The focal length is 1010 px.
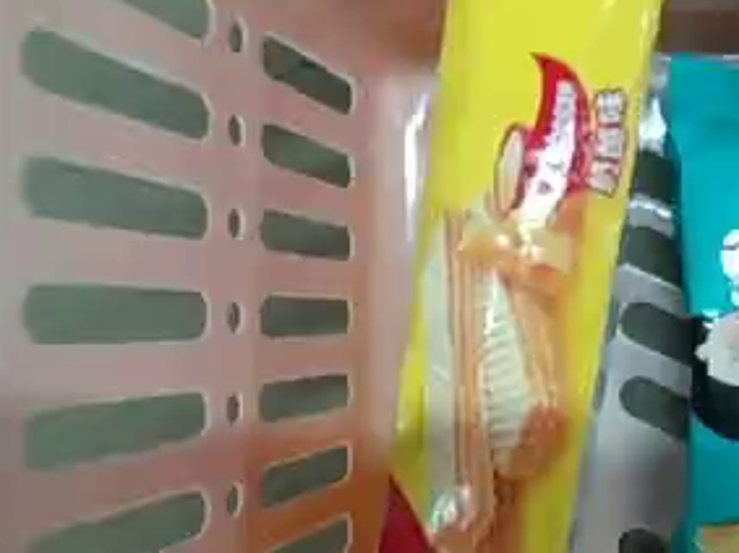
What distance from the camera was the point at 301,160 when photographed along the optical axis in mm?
216

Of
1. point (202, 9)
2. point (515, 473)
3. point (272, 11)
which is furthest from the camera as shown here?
point (272, 11)

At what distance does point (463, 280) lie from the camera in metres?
0.153

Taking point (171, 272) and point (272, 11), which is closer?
point (171, 272)

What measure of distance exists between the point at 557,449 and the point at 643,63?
60mm

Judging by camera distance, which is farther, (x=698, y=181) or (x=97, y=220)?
(x=698, y=181)

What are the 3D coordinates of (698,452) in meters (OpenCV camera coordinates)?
(0.067, 0.036, 0.198)

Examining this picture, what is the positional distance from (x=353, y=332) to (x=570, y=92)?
104mm

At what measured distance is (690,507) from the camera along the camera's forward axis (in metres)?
0.198

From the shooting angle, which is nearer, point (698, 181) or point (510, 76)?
point (510, 76)

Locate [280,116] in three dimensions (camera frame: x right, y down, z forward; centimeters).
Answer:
(-1.7, -3.1, 20.8)

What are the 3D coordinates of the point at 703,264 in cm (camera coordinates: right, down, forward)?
(6.9, -0.3, 20.1)

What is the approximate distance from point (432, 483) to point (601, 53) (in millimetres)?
70

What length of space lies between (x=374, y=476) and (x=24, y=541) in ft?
0.406

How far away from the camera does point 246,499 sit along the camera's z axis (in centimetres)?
19.3

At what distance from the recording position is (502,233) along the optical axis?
151mm

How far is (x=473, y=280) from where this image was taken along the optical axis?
6.01 inches

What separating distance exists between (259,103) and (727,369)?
0.105 metres

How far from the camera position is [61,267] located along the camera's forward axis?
0.144 meters

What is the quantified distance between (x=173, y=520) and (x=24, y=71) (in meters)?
0.073

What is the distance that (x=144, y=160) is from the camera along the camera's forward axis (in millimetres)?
163

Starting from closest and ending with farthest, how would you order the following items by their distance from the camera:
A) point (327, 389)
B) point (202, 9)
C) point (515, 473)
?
1. point (515, 473)
2. point (202, 9)
3. point (327, 389)

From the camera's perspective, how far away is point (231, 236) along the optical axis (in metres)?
0.188
